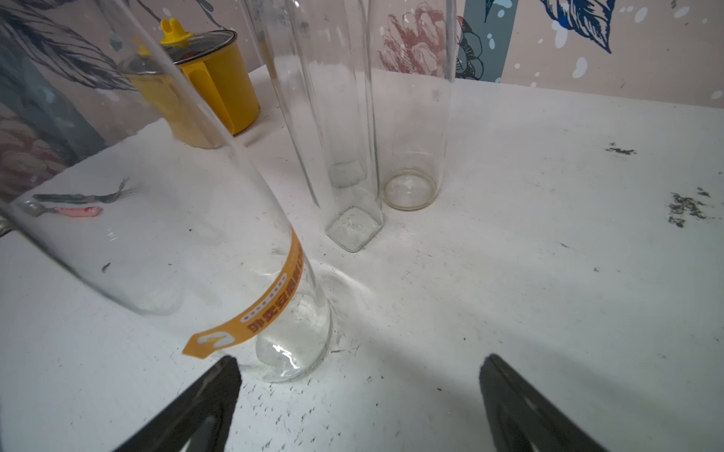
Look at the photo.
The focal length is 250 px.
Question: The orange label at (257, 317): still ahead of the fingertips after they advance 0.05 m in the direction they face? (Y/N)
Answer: N

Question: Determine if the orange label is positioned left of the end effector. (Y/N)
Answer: Y

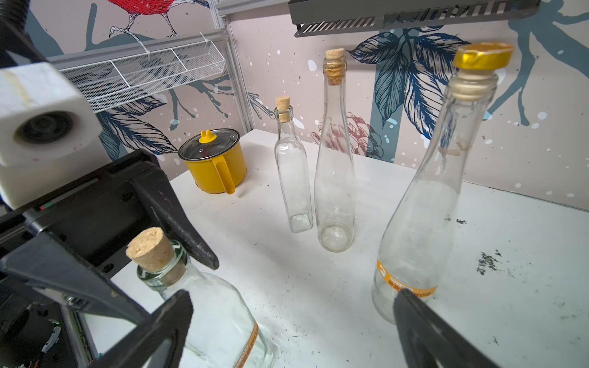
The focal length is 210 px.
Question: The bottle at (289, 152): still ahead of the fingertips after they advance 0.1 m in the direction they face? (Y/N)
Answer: Y

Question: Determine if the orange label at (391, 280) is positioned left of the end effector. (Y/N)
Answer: N

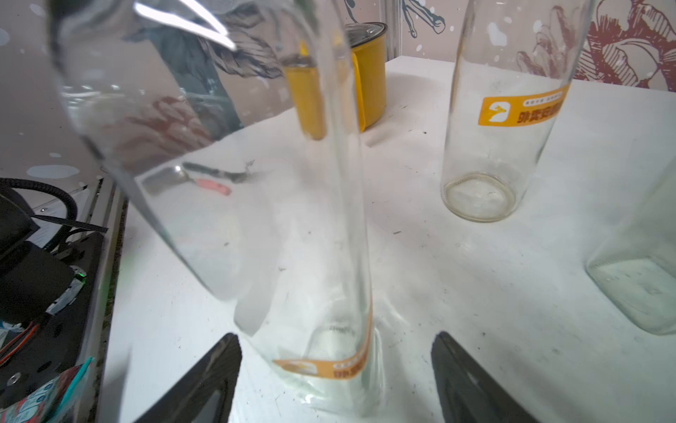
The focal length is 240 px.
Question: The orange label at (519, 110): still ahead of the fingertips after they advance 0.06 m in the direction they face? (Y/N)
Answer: Y

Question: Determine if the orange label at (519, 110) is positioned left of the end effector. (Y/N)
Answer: N

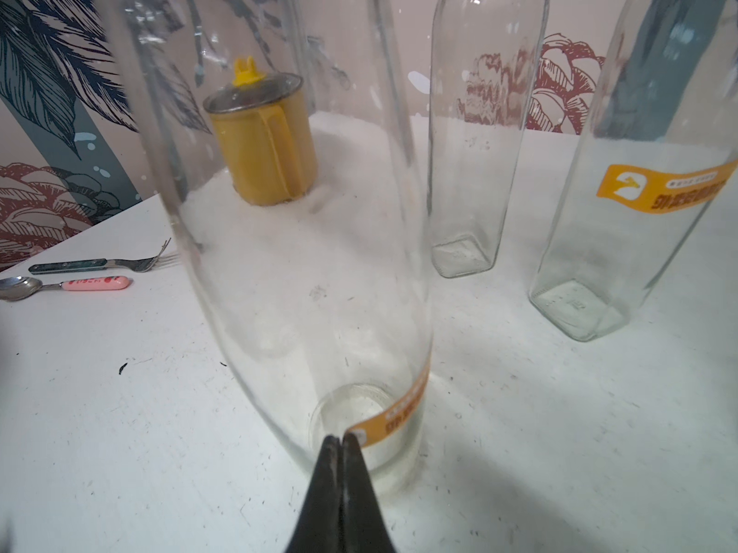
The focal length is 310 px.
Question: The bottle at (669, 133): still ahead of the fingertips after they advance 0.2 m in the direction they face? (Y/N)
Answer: N

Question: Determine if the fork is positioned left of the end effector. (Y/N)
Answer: Y

